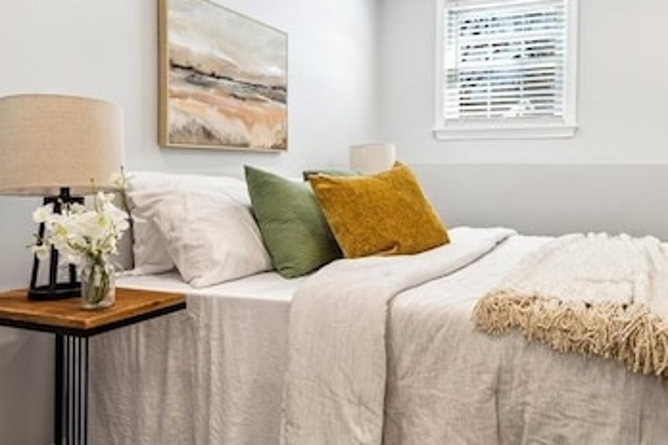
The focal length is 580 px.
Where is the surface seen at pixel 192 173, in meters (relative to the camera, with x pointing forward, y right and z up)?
(2.69, -0.62, 0.23)

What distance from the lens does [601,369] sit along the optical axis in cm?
126

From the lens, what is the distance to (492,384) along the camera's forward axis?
4.56 ft

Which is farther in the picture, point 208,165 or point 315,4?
point 315,4

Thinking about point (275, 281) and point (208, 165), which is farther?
point (208, 165)

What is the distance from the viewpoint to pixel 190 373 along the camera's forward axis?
6.03ft

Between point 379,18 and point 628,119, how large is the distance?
2.05m

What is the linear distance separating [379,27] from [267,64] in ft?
5.67

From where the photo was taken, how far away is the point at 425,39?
4.36 m

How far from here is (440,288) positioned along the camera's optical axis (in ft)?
5.48

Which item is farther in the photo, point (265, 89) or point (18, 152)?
point (265, 89)

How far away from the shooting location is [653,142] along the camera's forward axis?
12.0ft

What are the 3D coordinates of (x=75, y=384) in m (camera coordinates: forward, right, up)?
(2.05, -0.83, -0.52)

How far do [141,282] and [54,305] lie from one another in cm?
41

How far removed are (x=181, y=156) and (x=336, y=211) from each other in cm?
89

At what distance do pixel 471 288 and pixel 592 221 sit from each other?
7.25 feet

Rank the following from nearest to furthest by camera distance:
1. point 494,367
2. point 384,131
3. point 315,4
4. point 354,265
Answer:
point 494,367
point 354,265
point 315,4
point 384,131

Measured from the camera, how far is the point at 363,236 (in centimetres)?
211

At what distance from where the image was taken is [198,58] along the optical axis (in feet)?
8.61

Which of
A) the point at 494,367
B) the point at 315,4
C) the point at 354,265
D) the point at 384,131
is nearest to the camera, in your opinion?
the point at 494,367

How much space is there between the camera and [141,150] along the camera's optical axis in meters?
2.43

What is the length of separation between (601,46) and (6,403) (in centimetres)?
384

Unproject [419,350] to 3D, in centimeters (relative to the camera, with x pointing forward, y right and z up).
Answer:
(149, 23, -33)
